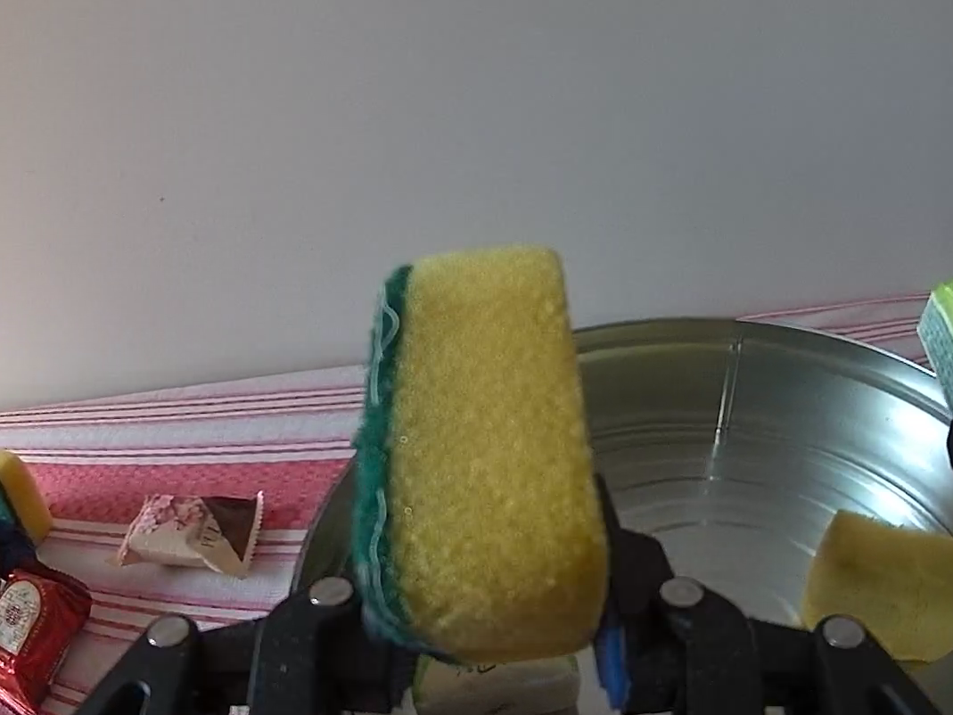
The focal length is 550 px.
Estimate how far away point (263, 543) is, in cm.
21.7
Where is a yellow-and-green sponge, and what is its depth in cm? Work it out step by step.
Location: (494, 456)
Edge pixels: (355, 477), (589, 443)
Size in pixels = √((589 - 355)² + (477 - 443)²) = 236 px
Real size ≈ 3.3 cm
Distance from the camera = focal length × real size / size in pixels = 550 × 3.3 / 236 = 7.7 cm
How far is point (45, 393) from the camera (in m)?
0.34
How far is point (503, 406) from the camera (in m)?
0.08
